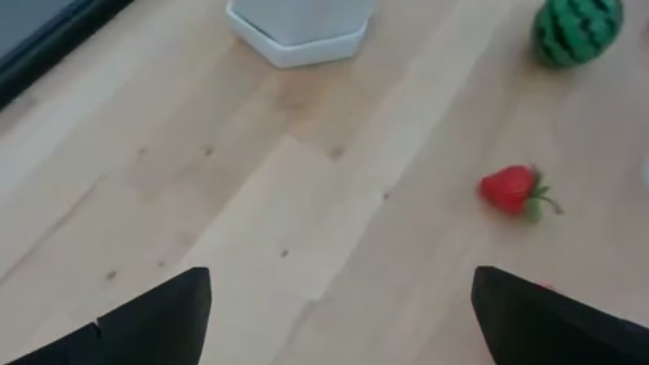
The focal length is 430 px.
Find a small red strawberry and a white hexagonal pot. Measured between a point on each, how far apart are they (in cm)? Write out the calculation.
Small red strawberry: at (511, 189), depth: about 29.2 cm
White hexagonal pot: at (298, 15), depth: about 31.5 cm
Gap in the image plane: about 19.7 cm
Depth gap = 31.5 - 29.2 = 2.3 cm
Total distance = sqrt(gap in the image plane^2 + depth gap^2) = sqrt(19.7^2 + 2.3^2) = 19.8 cm
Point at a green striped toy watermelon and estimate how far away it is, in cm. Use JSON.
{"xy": [580, 19], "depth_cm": 32.6}
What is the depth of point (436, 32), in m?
0.386
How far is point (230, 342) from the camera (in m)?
0.269
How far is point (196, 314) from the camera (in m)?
0.095
